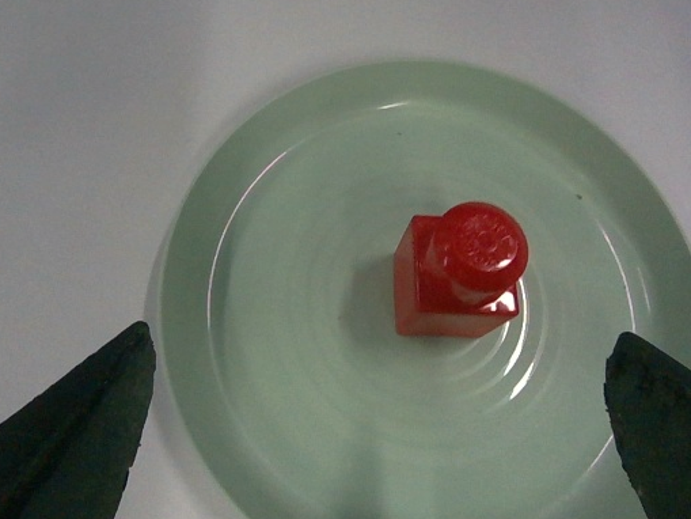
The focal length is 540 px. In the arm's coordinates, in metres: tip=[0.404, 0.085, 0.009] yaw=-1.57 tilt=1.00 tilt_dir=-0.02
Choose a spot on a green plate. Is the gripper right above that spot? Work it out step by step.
Green plate: at (296, 424)
Going straight down, the gripper lands at: (351, 405)
Offset right in the picture ≈ -0.018 m
Offset up in the picture ≈ -0.006 m
Picture right, in the arm's axes = (cos(yaw), sin(yaw)) = (cos(-1.57), sin(-1.57)) = (0.001, -1.000)
Picture up, in the arm's axes = (-sin(yaw), cos(yaw)) = (1.000, 0.001)
Move = offset right * picture right + offset up * picture up = -0.018 * (0.001, -1.000) + (-0.006) * (1.000, 0.001) = (-0.006, 0.018) m
Goal = tip + move = (0.404, 0.085) + (-0.006, 0.018) = (0.398, 0.103) m
Distance to move = sqrt((-0.006)^2 + 0.018^2) = 0.019 m
Lined up (within 0.02 m)? 0.019 < 0.02, so yes
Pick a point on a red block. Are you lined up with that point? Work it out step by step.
Red block: at (458, 273)
Going straight down, the gripper lands at: (351, 405)
Offset right in the picture ≈ 0.026 m
Offset up in the picture ≈ 0.028 m
Picture right, in the arm's axes = (cos(yaw), sin(yaw)) = (cos(-1.57), sin(-1.57)) = (0.001, -1.000)
Picture up, in the arm's axes = (-sin(yaw), cos(yaw)) = (1.000, 0.001)
Move = offset right * picture right + offset up * picture up = 0.026 * (0.001, -1.000) + 0.028 * (1.000, 0.001) = (0.028, -0.026) m
Goal = tip + move = (0.404, 0.085) + (0.028, -0.026) = (0.432, 0.059) m
Distance to move = sqrt(0.028^2 + (-0.026)^2) = 0.038 m
Lined up (within 0.02 m)? 0.038 >= 0.02, so no
